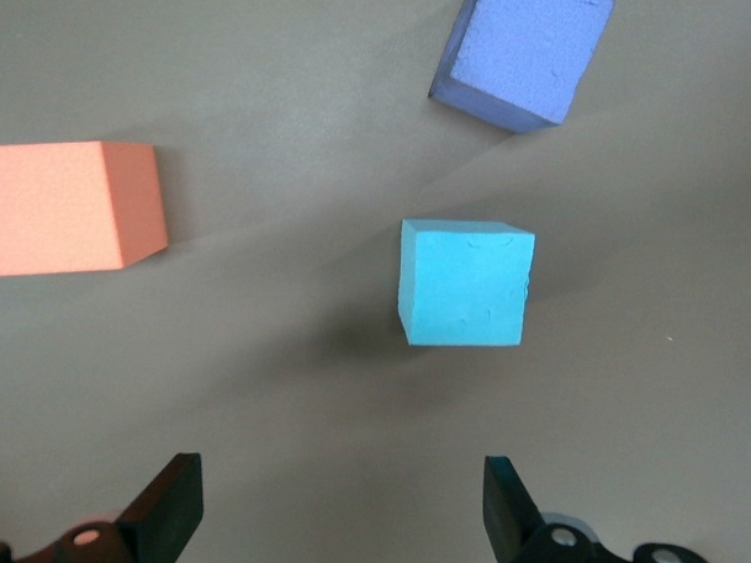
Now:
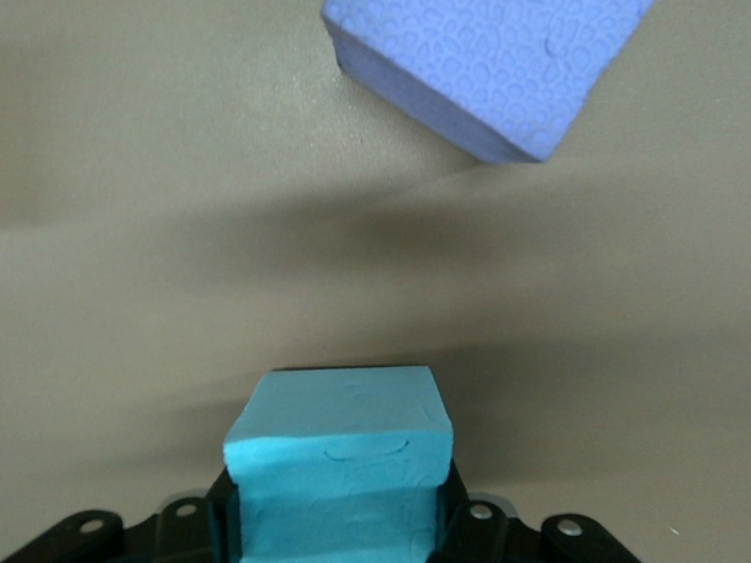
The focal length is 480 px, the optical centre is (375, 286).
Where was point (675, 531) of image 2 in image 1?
[673, 341]
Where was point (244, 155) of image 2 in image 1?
[378, 156]
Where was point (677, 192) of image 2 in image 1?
[629, 129]
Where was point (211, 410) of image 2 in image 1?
[376, 318]
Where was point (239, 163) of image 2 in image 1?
[376, 161]
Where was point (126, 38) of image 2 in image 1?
[303, 102]
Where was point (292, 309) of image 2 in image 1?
hidden
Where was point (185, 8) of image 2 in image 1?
[335, 79]
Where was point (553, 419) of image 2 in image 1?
[584, 282]
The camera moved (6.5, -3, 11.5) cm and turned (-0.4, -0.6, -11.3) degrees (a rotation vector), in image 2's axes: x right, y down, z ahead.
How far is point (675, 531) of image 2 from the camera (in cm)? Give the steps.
Match in image 1: (673, 341)
Lens distortion: small
Without the rotation = (673, 341) rotated by (0.4, 0.6, 11.3) degrees = (663, 396)
Shift in y = 396 - 531 = -135 px
Pixels from centre = 396 - 286 = 110 px
Depth = (focal length · move down - pixels from centre · move ahead) / shift = (480 · (-3) - 110 · 11.5) / (-135) = (-1440 - 1265) / (-135) = -2705 / (-135) = 20.0 cm
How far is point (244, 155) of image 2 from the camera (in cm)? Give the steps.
Match in image 1: (378, 156)
Lens distortion: small
Without the rotation = (378, 156) rotated by (0.4, 0.6, 11.3) degrees = (409, 156)
Shift in x = 409 - 244 = 165 px
Pixels from centre = 409 - 375 = 34 px
Depth = (focal length · move right - pixels from centre · move ahead) / shift = (480 · 6.5 - 34 · 11.5) / 165 = (3120 - 391) / 165 = 2729 / 165 = 16.5 cm
